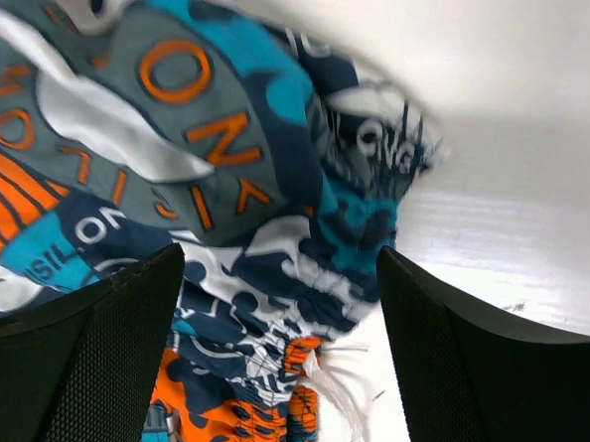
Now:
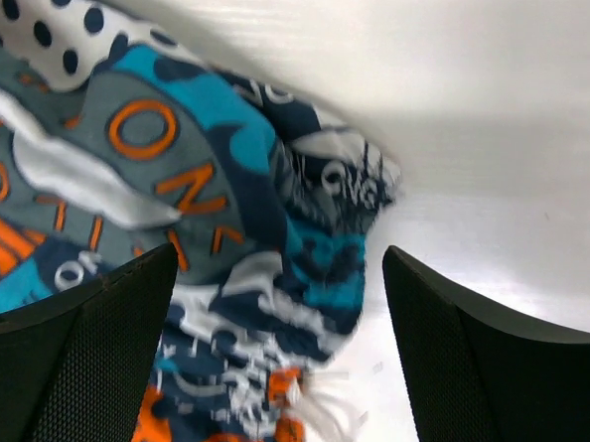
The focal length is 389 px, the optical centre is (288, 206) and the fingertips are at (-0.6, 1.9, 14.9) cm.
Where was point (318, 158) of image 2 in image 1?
[354, 116]
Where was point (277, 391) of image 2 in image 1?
[294, 363]
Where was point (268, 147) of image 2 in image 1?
[305, 98]
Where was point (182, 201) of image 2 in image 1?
[212, 152]
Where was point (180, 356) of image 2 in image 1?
[198, 318]
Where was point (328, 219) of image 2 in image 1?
[362, 180]
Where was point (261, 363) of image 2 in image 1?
[280, 332]
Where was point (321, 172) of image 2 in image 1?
[356, 131]
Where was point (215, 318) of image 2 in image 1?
[236, 282]
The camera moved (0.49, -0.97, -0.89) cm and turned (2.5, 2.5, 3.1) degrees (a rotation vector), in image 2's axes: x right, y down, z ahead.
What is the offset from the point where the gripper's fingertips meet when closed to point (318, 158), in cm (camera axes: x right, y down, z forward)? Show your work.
In image 1: (354, 116)
Lens distortion: small
With the camera's turn undone = (354, 116) rotated by (-2.5, -2.5, -3.1) degrees = (332, 131)
Shift in y = 131 - 158 = -27 px
Pixels from centre = 131 - 206 = -75 px
Depth = (focal length * move down - pixels from centre * move ahead) / shift = (389 * (-0.97) - (-75) * (-0.89)) / (-27) = (-377.33 - 66.75) / (-27) = -444.08 / (-27) = 16.4 cm
Right of the camera = (x - centre x) * depth / focal length = (318 - 288) * 16.4 / 389 = 1.3 cm
Down from the camera = (y - centre y) * depth / focal length = (158 - 206) * 16.4 / 389 = -2.0 cm
Offset = (right, down, depth) - fingertips = (1.3, -2.0, 16.4) - (-0.6, 1.9, 14.9) = (1.9, -3.9, 1.5) cm
If I closed now, would that point be between the fingertips? no
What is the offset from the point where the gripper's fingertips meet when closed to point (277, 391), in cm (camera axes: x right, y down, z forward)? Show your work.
In image 1: (294, 363)
Lens distortion: small, but the point shifts too little to triangulate reliably
Estimated depth ~ 20.1 cm
Right of the camera = (x - centre x) * depth / focal length = (277 - 288) * 20.1 / 389 = -0.6 cm
Down from the camera = (y - centre y) * depth / focal length = (391 - 206) * 20.1 / 389 = 9.6 cm
Offset = (right, down, depth) - fingertips = (-0.6, 9.6, 20.1) - (-0.6, 1.9, 14.9) = (0.0, 7.7, 5.2) cm
If I closed now, would that point be between the fingertips? no
